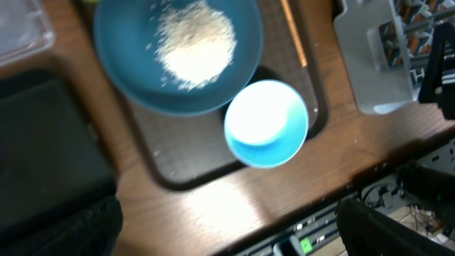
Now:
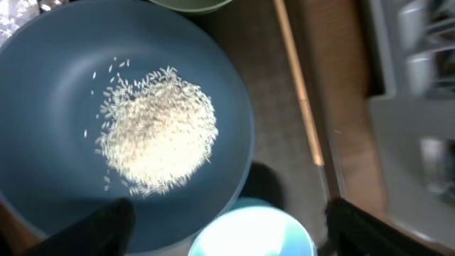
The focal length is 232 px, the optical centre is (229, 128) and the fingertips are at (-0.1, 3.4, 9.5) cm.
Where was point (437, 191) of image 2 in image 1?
[379, 66]
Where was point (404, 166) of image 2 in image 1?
[360, 58]
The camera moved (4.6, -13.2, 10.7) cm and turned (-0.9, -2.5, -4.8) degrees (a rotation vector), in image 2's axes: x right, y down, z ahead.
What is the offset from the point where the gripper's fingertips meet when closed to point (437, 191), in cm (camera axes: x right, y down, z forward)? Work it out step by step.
In image 1: (379, 66)
Lens distortion: small
With the camera's turn undone = (379, 66) rotated by (0.9, 2.5, 4.8) degrees = (399, 74)
Shift in y = 74 − 191 = -117 px
Pixels from centre = 74 − 128 = -54 px
Depth = (focal length × move down − pixels from centre × move ahead) / shift = (232 × (-13.2) − (-54) × 10.7) / (-117) = (-3062.4 − (-577.8)) / (-117) = -2484.6 / (-117) = 21.2 cm
Right of the camera ≈ 19.3 cm
Down from the camera ≈ 5.8 cm
Offset = (right, down, depth) − fingertips = (19.3, 5.8, 21.2) − (-0.1, 3.4, 9.5) = (19.4, 2.4, 11.7) cm
Is that point where the fingertips would close? no
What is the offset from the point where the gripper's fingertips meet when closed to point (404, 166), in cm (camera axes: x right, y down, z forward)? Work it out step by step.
In image 1: (360, 58)
Lens distortion: small
With the camera's turn undone = (360, 58) rotated by (0.9, 2.5, 4.8) degrees = (380, 64)
Shift in y = 64 − 166 = -102 px
Pixels from centre = 64 − 128 = -64 px
Depth = (focal length × move down − pixels from centre × move ahead) / shift = (232 × (-13.2) − (-64) × 10.7) / (-102) = (-3062.4 − (-684.8)) / (-102) = -2377.6 / (-102) = 23.3 cm
Right of the camera ≈ 17.8 cm
Down from the camera ≈ 3.8 cm
Offset = (right, down, depth) − fingertips = (17.8, 3.8, 23.3) − (-0.1, 3.4, 9.5) = (17.9, 0.4, 13.8) cm
Is that point where the fingertips would close? no
